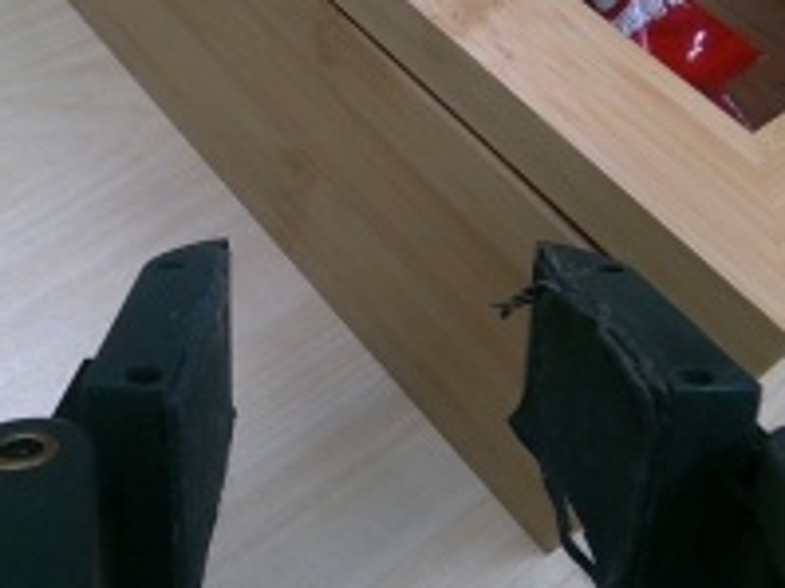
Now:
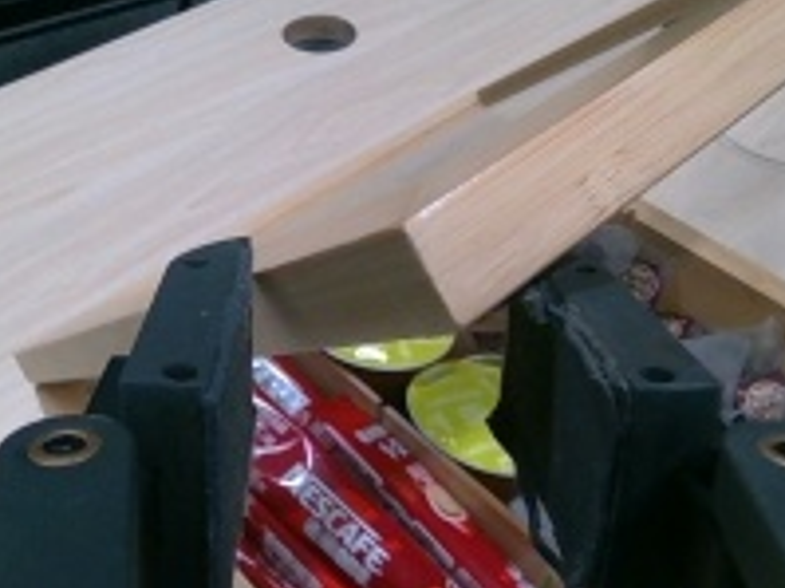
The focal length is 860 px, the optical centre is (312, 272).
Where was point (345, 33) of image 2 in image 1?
out of view
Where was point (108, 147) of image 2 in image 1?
out of view
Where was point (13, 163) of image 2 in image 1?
out of view
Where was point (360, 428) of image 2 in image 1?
out of view
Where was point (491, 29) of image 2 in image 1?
out of view
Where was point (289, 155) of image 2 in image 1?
out of view
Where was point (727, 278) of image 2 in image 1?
out of view
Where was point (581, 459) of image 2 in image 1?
on the gripper
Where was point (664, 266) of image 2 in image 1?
out of view
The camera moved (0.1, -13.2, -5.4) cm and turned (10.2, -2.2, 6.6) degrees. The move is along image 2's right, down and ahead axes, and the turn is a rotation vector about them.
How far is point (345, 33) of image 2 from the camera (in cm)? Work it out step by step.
Same point in image 1: out of view, so can't triangulate
Depth ≈ 57.6 cm
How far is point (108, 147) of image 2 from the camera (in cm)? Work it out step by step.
Same point in image 1: out of view, so can't triangulate
Depth ≈ 48.6 cm
